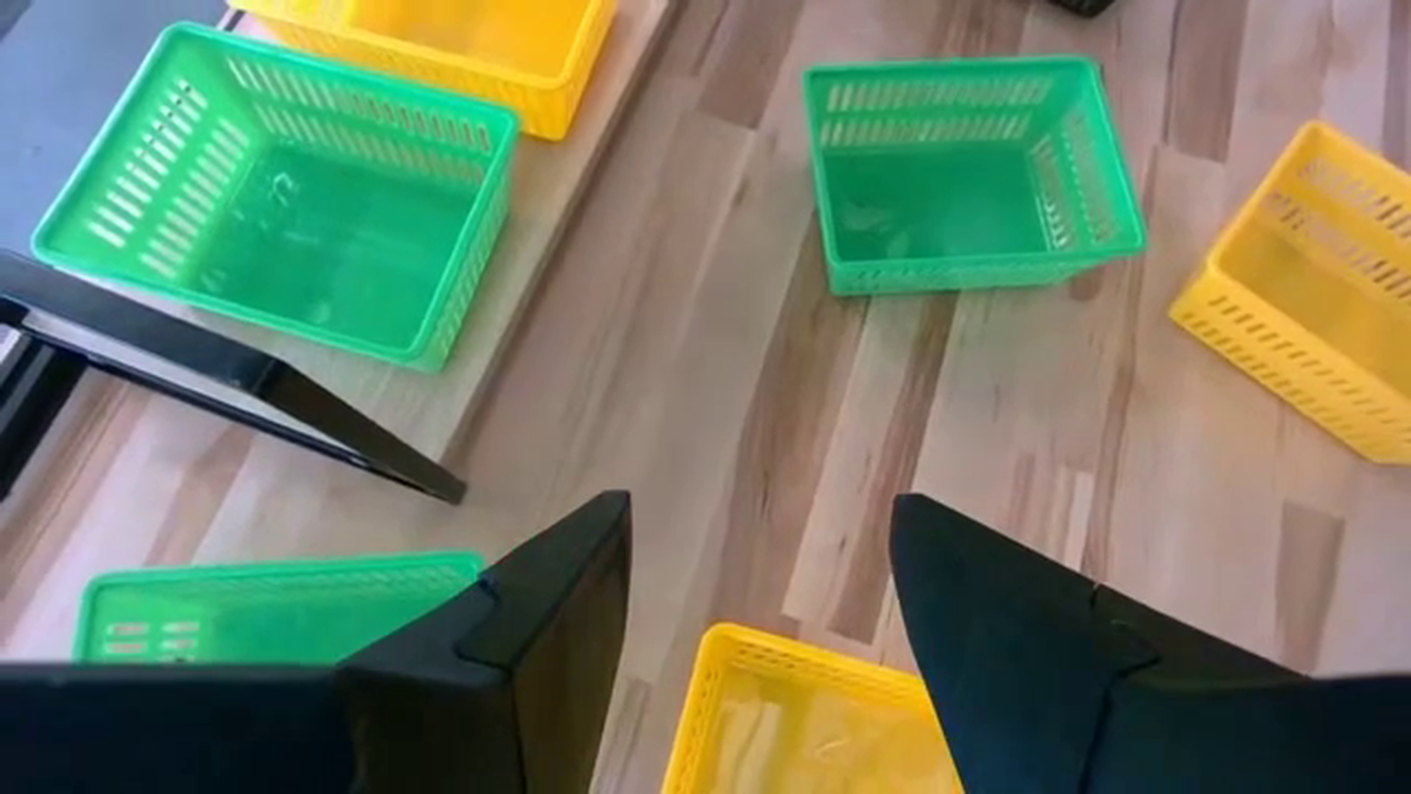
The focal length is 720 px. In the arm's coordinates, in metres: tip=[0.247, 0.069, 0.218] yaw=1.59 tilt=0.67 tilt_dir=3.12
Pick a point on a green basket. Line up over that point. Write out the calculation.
Green basket: pixel (287, 195)
Going straight down, the gripper lands at: (719, 603)
Error right in the picture ≈ -0.203 m
Error up in the picture ≈ 0.180 m
Picture right, in the arm's axes = (cos(yaw), sin(yaw)) = (cos(1.59), sin(1.59)) = (-0.019, 1.000)
Picture up, in the arm's axes = (-sin(yaw), cos(yaw)) = (-1.000, -0.019)
Move = error right × picture right + error up × picture up = -0.203 × (-0.019, 1.000) + 0.180 × (-1.000, -0.019) = (-0.176, -0.206) m
Goal = tip + move = (0.247, 0.069) + (-0.176, -0.206) = (0.071, -0.137) m
Length of the move = √((-0.176)² + (-0.206)²) = 0.271 m
Lined up before moving (within 0.02 m)? 0.271 ≥ 0.02, so no
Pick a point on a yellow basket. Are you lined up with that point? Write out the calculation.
Yellow basket: pixel (1282, 274)
Going straight down, the gripper lands at: (719, 603)
Error right in the picture ≈ 0.311 m
Error up in the picture ≈ 0.173 m
Picture right, in the arm's axes = (cos(yaw), sin(yaw)) = (cos(1.59), sin(1.59)) = (-0.019, 1.000)
Picture up, in the arm's axes = (-sin(yaw), cos(yaw)) = (-1.000, -0.019)
Move = error right × picture right + error up × picture up = 0.311 × (-0.019, 1.000) + 0.173 × (-1.000, -0.019) = (-0.179, 0.308) m
Goal = tip + move = (0.247, 0.069) + (-0.179, 0.308) = (0.068, 0.377) m
Length of the move = √((-0.179)² + 0.308²) = 0.356 m
Lined up (within 0.02 m)? 0.356 ≥ 0.02, so no
